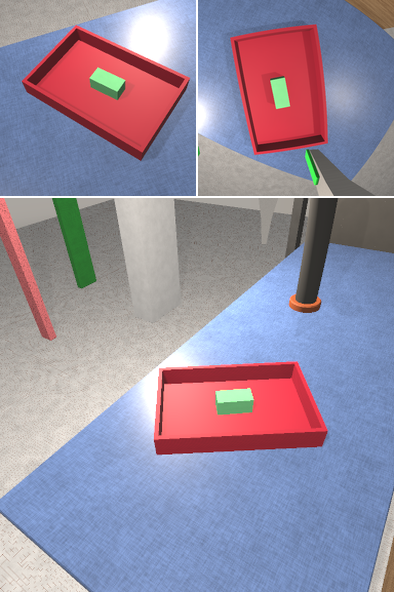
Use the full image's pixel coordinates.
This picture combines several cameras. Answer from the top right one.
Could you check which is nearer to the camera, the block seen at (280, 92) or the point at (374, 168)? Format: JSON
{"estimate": "block seen at (280, 92)"}
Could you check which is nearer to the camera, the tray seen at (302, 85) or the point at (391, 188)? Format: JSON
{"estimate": "tray seen at (302, 85)"}
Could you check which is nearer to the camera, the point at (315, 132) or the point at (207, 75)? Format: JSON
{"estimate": "point at (207, 75)"}
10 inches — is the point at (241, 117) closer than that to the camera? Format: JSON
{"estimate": false}
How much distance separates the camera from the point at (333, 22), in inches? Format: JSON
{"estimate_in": 15.4}
